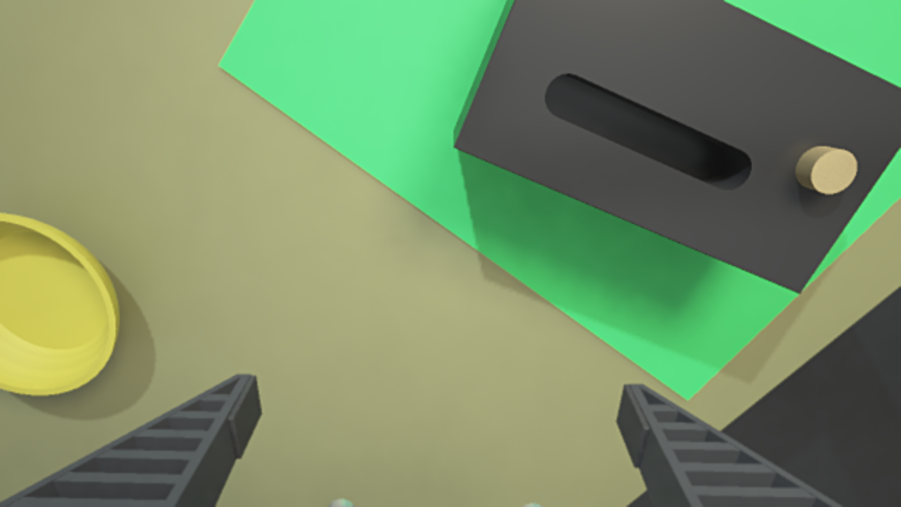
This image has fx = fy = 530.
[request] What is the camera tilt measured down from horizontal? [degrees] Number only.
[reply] 71
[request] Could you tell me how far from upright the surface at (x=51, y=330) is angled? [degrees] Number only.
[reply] 90
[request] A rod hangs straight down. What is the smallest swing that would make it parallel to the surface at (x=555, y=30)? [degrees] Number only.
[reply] 90
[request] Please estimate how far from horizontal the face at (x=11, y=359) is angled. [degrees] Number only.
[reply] 56
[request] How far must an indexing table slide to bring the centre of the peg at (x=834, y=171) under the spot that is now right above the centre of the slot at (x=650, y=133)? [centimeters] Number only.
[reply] 6.9
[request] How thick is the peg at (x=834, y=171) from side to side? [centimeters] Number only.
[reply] 1.7
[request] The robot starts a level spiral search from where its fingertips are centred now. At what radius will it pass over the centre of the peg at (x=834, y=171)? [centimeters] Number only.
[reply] 15.5
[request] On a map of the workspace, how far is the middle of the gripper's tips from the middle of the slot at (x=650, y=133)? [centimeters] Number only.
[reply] 10.1
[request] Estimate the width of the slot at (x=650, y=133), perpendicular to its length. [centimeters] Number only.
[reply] 1.7
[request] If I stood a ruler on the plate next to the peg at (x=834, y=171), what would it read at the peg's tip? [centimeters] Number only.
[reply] 1.0
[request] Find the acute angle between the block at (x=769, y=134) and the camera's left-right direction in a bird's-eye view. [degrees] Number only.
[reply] 23
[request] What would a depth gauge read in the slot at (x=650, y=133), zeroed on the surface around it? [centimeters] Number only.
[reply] 2.2
